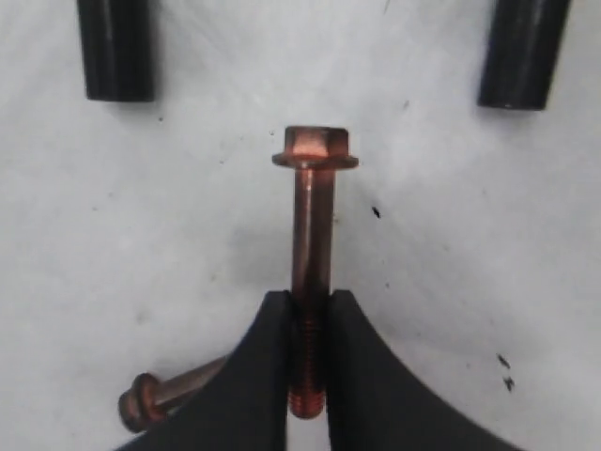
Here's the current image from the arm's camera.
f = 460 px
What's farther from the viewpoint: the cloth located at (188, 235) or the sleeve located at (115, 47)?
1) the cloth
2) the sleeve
1) the cloth
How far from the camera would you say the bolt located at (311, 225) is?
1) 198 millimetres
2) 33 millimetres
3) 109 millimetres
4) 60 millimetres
3) 109 millimetres
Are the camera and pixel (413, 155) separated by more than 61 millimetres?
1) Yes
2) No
1) Yes
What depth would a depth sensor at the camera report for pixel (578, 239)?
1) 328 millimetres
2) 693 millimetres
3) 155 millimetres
3) 155 millimetres
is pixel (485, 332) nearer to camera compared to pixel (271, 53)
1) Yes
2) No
2) No
